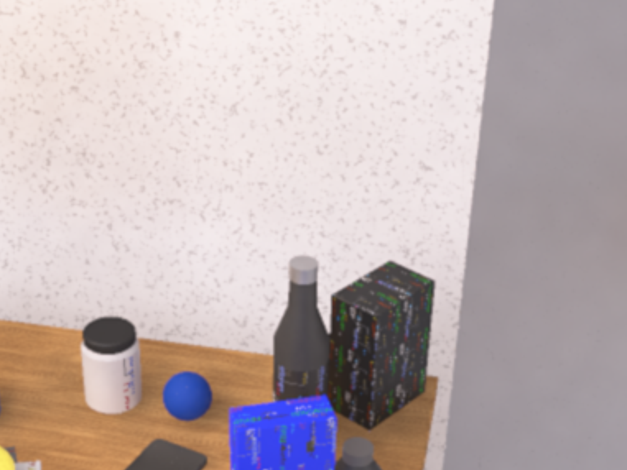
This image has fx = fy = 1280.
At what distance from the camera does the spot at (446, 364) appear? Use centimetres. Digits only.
181
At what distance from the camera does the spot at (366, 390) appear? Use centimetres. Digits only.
143
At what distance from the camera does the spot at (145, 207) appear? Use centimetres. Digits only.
177
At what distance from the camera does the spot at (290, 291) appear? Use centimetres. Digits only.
133
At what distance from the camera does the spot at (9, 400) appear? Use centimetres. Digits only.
148
